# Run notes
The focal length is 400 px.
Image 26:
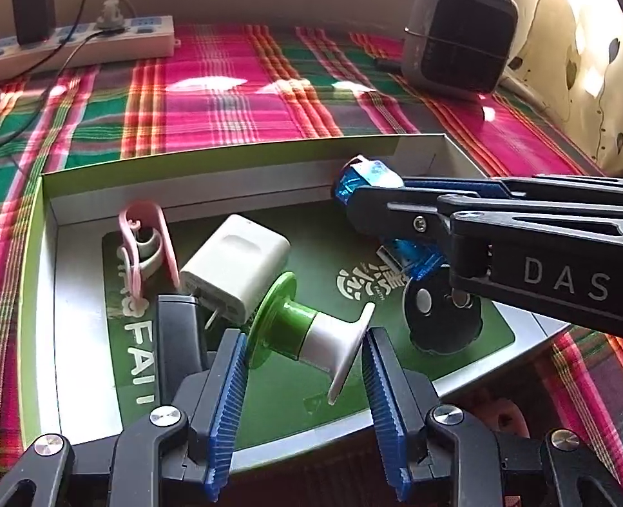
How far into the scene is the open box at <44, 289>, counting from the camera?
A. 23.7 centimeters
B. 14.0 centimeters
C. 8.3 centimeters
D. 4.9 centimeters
B.

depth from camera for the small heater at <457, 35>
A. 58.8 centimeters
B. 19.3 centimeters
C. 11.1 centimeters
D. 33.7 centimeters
D.

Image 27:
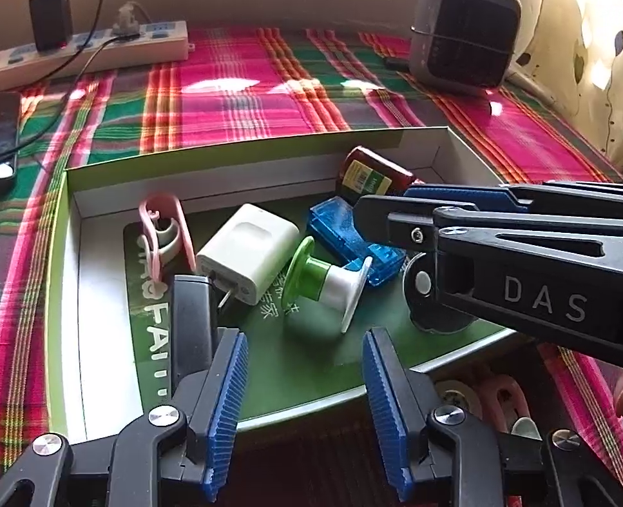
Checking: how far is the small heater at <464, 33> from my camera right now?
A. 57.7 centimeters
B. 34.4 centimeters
B.

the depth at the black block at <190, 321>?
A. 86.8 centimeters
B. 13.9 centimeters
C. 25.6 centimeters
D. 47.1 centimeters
B.

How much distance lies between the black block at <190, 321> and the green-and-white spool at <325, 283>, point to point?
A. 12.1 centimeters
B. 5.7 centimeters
B.

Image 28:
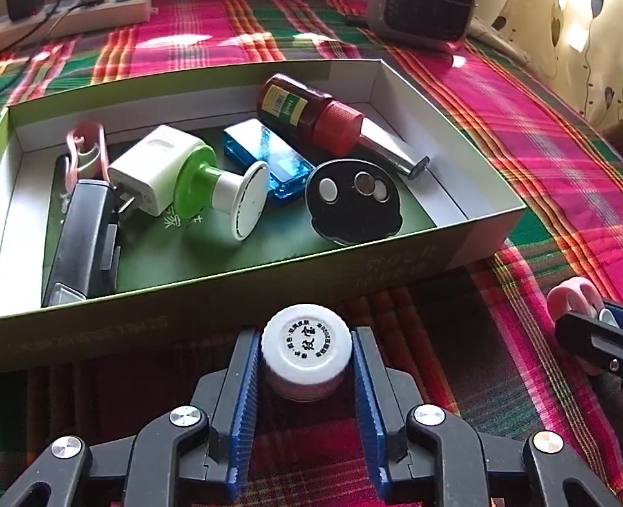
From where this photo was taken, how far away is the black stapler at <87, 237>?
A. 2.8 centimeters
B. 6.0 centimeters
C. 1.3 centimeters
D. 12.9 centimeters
D.

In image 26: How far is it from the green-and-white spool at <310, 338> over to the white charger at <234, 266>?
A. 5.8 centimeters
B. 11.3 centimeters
A.

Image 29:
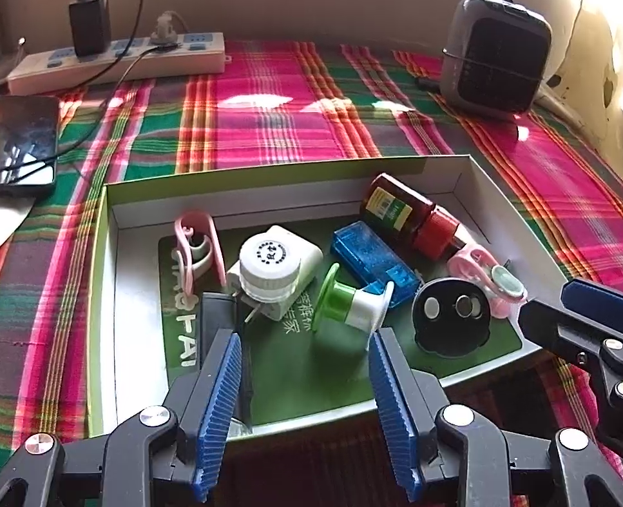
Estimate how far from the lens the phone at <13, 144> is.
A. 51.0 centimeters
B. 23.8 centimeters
B.

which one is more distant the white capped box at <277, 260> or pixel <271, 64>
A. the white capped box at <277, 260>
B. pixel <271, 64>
B.

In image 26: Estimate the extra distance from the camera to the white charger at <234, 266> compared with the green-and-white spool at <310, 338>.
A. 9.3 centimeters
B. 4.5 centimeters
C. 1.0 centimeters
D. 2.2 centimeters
B.

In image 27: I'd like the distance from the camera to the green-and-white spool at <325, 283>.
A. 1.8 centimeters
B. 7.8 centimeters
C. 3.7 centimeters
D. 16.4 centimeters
D.

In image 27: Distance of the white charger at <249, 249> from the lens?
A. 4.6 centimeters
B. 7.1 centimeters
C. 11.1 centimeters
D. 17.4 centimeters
D.

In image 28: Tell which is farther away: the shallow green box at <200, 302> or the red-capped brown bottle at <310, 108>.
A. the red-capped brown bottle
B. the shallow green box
A.

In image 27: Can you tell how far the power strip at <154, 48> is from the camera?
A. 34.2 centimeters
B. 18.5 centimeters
A.

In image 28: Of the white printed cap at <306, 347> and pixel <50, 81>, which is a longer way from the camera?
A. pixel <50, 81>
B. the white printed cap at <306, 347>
A.

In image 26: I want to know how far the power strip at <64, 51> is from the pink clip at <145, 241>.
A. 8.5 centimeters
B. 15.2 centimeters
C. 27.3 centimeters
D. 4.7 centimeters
C.

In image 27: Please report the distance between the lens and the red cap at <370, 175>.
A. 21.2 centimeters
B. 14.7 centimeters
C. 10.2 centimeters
A.

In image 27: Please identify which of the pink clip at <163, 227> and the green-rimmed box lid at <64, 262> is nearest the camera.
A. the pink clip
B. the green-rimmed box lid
B.

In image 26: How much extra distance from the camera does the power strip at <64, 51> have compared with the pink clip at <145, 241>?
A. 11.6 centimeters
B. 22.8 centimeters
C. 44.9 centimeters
A.

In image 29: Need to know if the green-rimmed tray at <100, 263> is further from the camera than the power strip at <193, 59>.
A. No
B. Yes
A.

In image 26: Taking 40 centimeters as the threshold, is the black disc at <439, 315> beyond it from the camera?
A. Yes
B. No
B.

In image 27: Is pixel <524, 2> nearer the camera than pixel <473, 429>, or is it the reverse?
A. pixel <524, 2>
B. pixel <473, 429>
B.

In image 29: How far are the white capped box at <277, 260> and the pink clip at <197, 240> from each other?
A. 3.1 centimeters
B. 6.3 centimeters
B.

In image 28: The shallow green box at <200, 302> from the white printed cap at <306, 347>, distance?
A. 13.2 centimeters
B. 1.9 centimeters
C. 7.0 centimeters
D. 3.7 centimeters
D.

